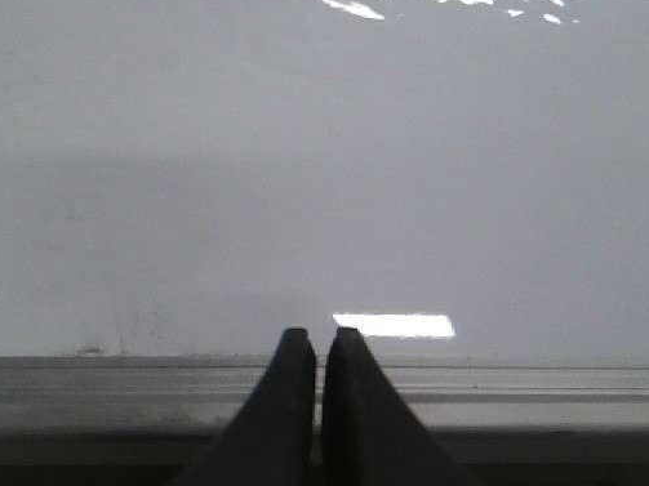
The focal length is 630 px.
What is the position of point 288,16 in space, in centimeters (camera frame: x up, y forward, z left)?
(6.4, 17.6, 1.0)

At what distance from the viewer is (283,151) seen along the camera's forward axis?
0.175 m

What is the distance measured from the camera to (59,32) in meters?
0.174

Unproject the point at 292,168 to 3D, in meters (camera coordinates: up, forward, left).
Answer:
(0.021, 0.175, 0.009)

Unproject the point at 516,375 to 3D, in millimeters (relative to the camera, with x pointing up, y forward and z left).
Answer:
(-36, 177, -52)

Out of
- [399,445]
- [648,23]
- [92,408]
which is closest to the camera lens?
[399,445]

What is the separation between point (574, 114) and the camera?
0.599 ft

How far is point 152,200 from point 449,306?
0.086m

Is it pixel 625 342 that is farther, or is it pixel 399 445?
pixel 625 342

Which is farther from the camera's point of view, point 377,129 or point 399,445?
point 377,129

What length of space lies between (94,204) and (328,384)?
10.2 centimetres

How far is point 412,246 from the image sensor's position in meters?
0.176

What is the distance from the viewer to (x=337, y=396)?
0.094m

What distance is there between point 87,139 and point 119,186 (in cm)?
1.6

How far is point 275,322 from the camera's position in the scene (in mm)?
175

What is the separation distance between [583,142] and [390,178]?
5.7cm

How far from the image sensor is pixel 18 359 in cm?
16.9

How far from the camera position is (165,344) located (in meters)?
0.175

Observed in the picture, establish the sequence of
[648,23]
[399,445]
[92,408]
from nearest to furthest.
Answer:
[399,445] → [92,408] → [648,23]

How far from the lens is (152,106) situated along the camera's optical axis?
174mm

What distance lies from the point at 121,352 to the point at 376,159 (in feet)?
0.283

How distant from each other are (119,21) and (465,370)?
136mm

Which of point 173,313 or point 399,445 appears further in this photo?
point 173,313
